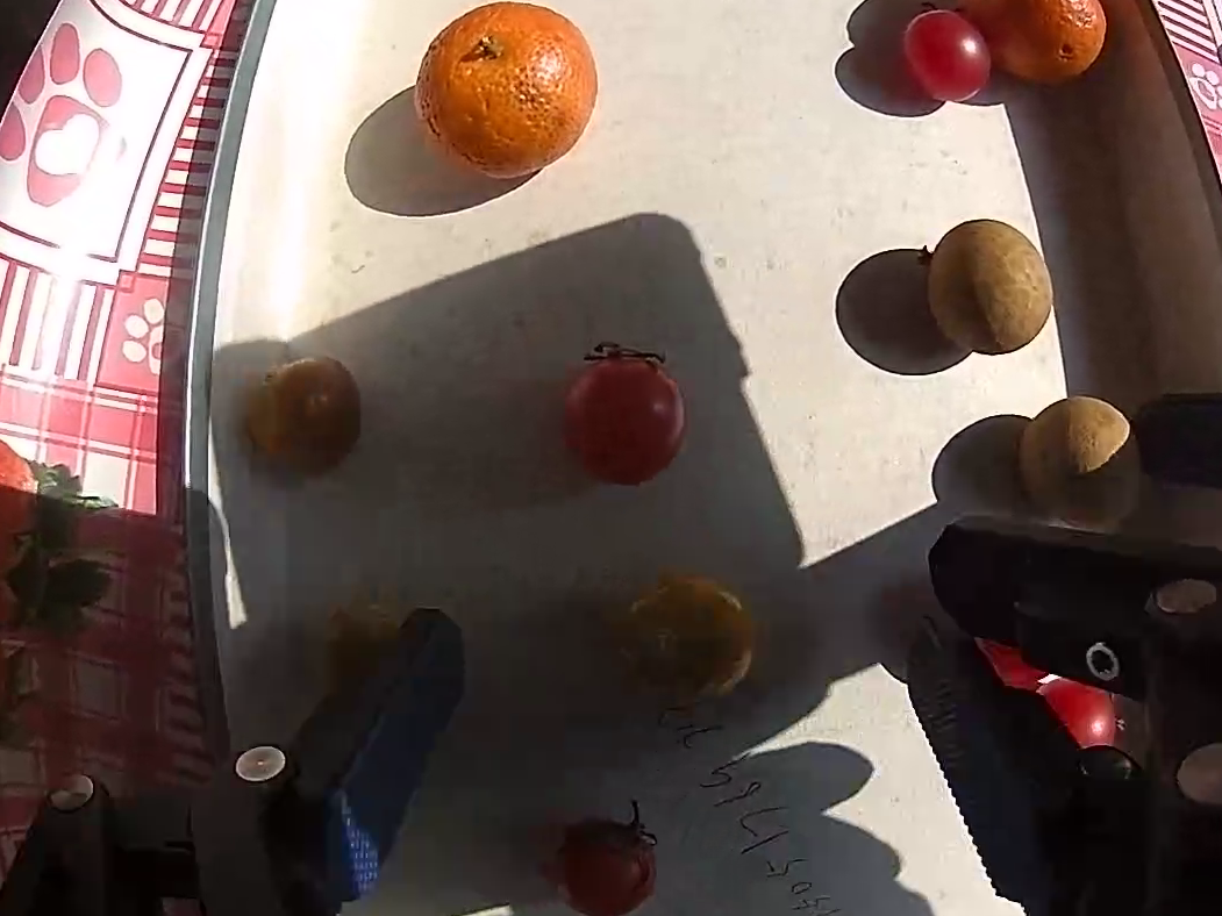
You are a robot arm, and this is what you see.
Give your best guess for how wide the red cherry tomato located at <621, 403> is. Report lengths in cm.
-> 2.1 cm
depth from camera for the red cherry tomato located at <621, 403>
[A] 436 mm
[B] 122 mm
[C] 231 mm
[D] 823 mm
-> B
